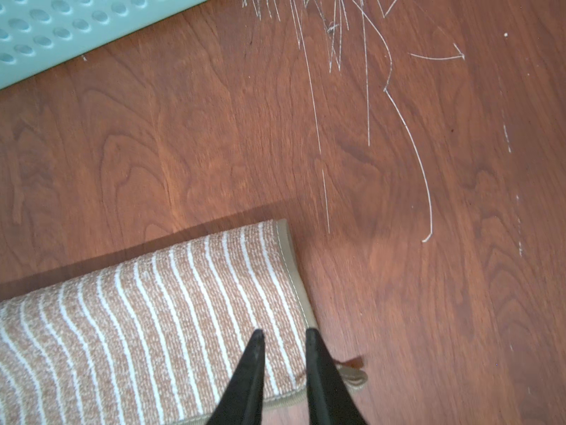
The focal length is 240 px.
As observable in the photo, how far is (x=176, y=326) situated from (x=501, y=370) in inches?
9.48

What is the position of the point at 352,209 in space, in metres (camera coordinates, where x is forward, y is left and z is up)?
(0.183, -0.054, 0.003)

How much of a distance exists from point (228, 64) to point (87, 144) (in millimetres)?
129

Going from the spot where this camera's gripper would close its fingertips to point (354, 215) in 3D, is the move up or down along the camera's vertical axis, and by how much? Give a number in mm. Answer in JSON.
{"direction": "up", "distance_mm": 48}

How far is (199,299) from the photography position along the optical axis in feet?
0.58

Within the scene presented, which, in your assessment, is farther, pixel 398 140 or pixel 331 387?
pixel 398 140

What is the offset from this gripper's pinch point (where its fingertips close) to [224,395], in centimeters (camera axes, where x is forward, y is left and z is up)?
(-2.9, 2.0, 0.3)

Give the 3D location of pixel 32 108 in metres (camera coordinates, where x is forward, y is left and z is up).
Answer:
(0.202, 0.207, 0.081)

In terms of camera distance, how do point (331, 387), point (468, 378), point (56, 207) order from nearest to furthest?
point (331, 387), point (468, 378), point (56, 207)

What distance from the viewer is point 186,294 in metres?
0.18

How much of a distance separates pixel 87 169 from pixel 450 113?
294mm

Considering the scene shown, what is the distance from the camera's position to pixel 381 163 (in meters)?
0.18

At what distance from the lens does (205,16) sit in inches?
7.79

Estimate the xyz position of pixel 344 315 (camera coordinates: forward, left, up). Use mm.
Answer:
(179, -47, -72)

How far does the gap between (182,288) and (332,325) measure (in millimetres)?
114

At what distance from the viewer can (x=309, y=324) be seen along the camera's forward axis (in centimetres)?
17.6

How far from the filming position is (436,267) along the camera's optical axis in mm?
178

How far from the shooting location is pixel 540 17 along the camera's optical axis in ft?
0.61

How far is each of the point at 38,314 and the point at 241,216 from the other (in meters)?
0.16

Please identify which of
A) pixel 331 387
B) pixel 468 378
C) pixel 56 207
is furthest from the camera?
pixel 56 207

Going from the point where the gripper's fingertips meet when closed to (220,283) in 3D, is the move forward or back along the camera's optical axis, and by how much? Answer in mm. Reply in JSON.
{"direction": "forward", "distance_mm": 80}

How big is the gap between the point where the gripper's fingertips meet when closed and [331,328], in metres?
0.10

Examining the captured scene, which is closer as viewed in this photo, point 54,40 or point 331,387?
point 331,387

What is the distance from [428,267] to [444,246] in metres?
0.02

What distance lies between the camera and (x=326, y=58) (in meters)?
0.19

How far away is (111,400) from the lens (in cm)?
17.6

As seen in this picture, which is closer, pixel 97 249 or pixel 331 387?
pixel 331 387
